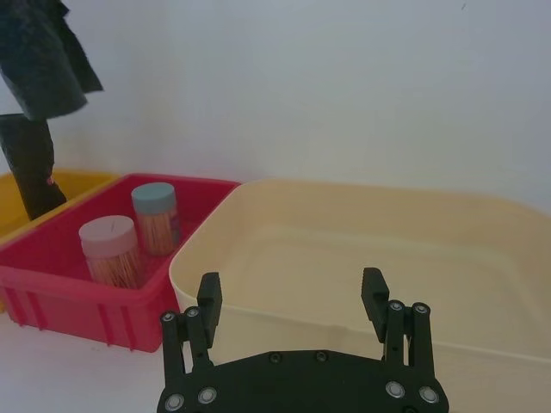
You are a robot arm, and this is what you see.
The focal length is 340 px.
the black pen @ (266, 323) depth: no black pen in view
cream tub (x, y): (362, 240)
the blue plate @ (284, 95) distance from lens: not in this picture
